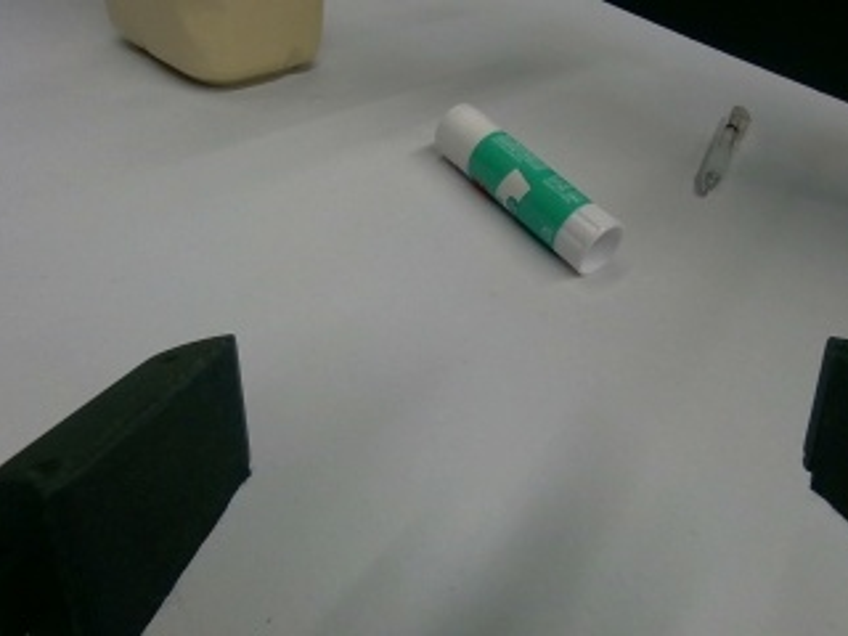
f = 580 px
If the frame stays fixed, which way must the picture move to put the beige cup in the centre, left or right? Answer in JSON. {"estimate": "right"}
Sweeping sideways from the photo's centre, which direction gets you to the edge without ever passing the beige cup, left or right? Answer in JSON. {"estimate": "right"}
